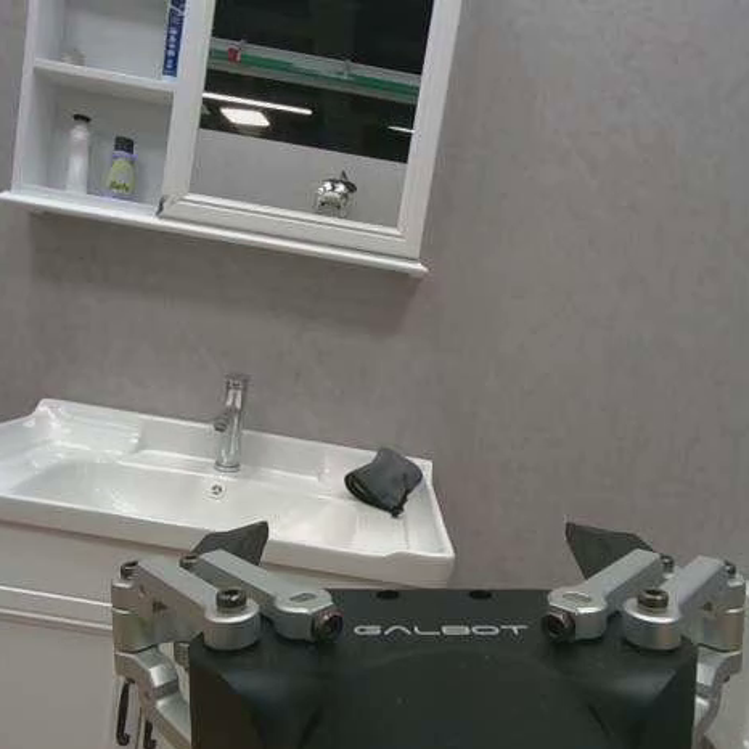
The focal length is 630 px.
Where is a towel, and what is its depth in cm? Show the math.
Position in the image: (386, 478)
Edge pixels: (362, 466), (409, 494)
Apparent span = √((409 − 362)² + (494 − 466)²) = 55 px
True span ≈ 9.5 cm
Depth = focal length × true span / apparent span = 630 × 9.5 / 55 = 108.8 cm
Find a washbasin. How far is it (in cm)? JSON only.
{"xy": [74, 466], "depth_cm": 109.7}
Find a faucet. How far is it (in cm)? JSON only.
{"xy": [232, 420], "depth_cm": 112.6}
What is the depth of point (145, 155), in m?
1.184
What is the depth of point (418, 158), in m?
1.046
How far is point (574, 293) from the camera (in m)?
1.155
